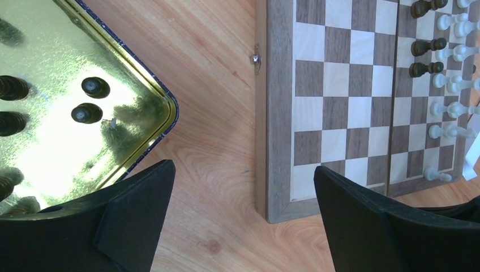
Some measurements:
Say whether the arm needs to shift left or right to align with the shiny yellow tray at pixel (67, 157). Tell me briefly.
Left, I think.
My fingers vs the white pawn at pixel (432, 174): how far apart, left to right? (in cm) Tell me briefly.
22.1 centimetres right, approximately.
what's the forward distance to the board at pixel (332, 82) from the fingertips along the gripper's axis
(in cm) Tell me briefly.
10.3 centimetres in the pointing direction.
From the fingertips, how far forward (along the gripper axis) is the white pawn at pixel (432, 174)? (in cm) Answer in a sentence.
The white pawn at pixel (432, 174) is 7.3 centimetres ahead.
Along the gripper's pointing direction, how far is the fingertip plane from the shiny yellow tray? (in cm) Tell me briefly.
1.7 centimetres forward.
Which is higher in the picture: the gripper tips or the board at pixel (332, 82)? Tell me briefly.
In the picture, the board at pixel (332, 82) appears higher than the gripper tips.
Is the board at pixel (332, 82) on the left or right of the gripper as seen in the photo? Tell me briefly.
Right, judging by the image.
